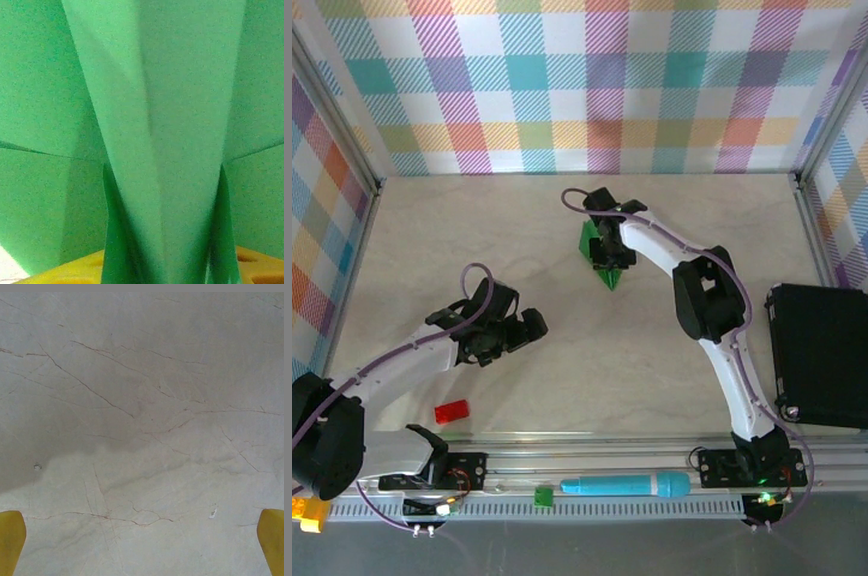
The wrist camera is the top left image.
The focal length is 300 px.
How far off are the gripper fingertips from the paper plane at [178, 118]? around 2.0 in
